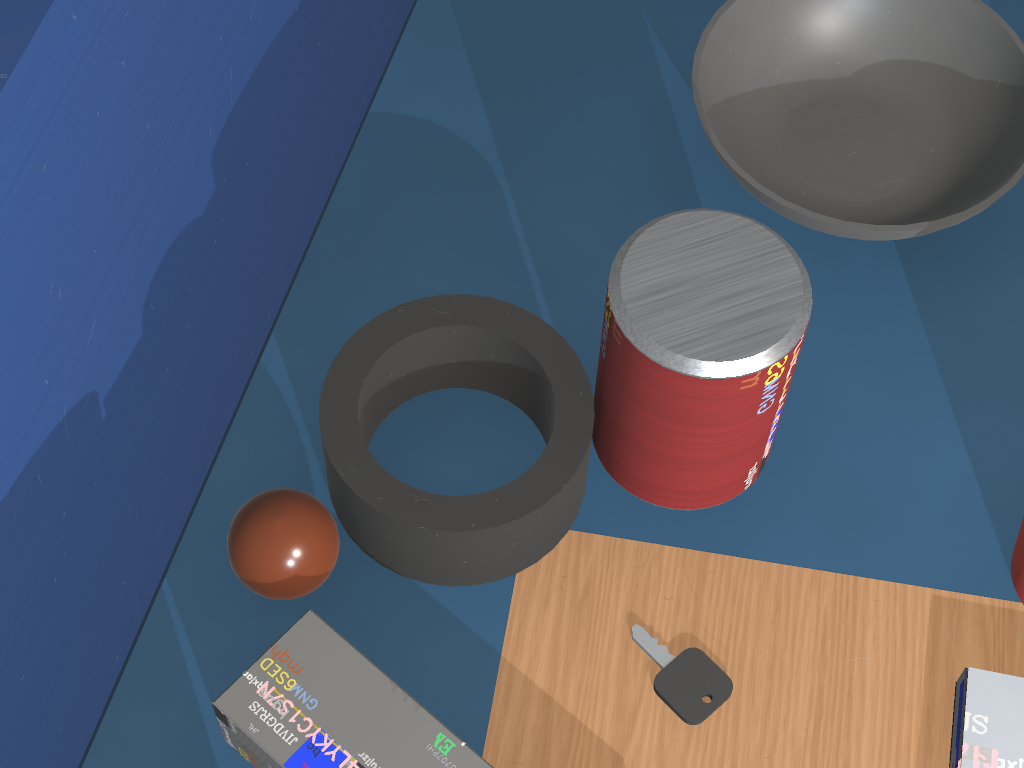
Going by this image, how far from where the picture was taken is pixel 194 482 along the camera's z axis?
0.94 metres

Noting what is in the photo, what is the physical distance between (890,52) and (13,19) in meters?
0.41

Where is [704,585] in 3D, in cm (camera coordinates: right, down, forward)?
(7.6, 7.9, 70.1)

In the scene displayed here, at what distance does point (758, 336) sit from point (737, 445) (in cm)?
5.9

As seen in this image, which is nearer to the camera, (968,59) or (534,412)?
(534,412)

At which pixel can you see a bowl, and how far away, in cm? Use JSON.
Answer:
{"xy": [864, 110], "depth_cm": 82.3}

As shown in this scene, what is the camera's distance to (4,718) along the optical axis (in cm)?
75.9

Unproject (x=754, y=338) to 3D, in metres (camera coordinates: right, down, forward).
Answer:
(0.086, -0.016, 0.630)

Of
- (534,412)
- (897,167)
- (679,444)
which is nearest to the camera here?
(679,444)

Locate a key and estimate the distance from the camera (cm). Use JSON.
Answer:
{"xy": [685, 679], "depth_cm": 67.7}

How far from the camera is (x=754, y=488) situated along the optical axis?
72.4cm

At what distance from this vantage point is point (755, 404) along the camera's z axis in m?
0.65

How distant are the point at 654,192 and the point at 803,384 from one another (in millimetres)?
116

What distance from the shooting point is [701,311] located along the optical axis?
636mm

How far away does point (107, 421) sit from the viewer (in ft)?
2.59

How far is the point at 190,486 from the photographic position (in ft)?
3.07

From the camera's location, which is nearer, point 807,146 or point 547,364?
point 547,364

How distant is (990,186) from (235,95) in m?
0.35

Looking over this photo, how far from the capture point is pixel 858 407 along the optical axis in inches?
29.33
